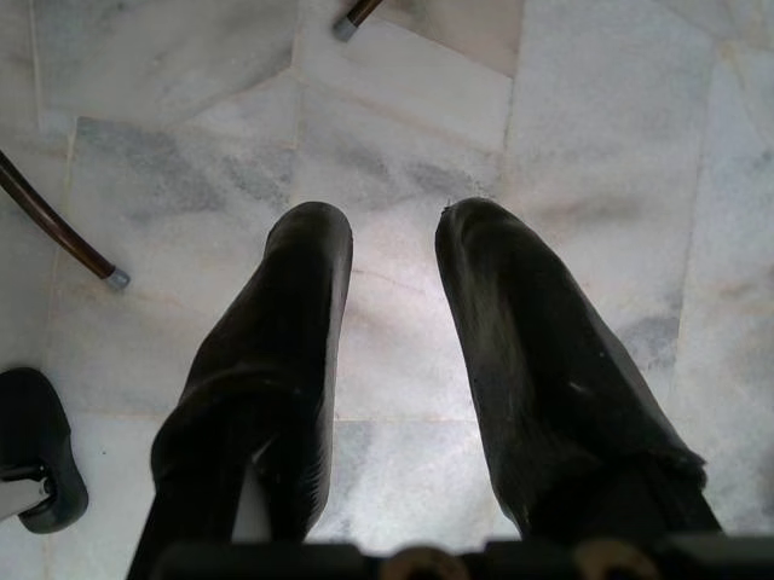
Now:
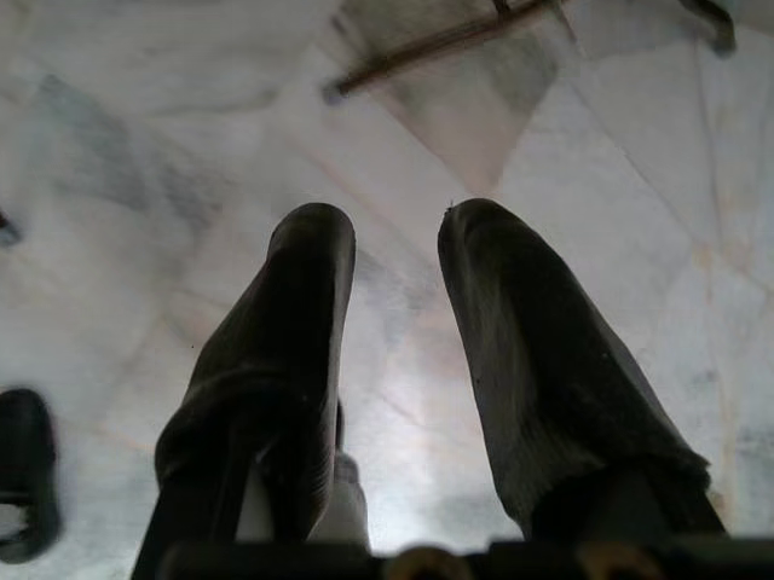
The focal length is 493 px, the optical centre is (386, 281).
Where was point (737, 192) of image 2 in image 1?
out of view
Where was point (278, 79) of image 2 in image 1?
[286, 34]
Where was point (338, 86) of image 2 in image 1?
[345, 18]
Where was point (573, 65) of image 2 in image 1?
out of view
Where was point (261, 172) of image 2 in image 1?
[309, 130]
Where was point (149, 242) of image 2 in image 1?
[239, 235]
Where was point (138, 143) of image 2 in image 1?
[188, 148]
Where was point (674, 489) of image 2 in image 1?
on the gripper
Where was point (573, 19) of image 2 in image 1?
out of view
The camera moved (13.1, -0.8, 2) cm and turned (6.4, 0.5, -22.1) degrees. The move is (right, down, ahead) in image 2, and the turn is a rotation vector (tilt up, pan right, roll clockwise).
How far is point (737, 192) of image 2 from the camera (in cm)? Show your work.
Same point in image 1: out of view, so can't triangulate
Depth by eye ≈ 84.1 cm
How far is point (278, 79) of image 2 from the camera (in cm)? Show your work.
Same point in image 1: (286, 34)
Lens distortion: small
Without the rotation = (286, 34) rotated by (-6.4, -0.5, 22.1) degrees = (372, 79)
Parallax in x = 372 − 278 = 94 px
Pixels from centre = 372 − 386 = -14 px
Depth = (focal length × move right − pixels from centre × move ahead) / parallax = (493 × 13.1 − (-14) × 2) / 94 = (6458.3 − (-28)) / 94 = 6486.3 / 94 = 69.0 cm
